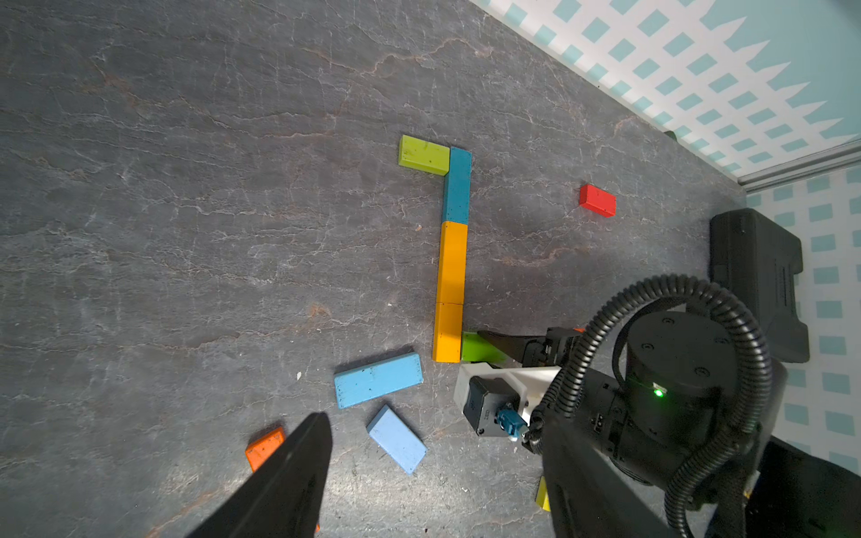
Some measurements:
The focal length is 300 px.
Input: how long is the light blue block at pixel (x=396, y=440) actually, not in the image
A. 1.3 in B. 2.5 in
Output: B. 2.5 in
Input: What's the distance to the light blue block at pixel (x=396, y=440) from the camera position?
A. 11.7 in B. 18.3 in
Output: A. 11.7 in
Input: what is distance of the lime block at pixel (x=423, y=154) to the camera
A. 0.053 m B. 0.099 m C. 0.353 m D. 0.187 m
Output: C. 0.353 m
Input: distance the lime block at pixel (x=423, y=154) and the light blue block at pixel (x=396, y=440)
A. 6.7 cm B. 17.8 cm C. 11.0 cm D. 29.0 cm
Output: D. 29.0 cm
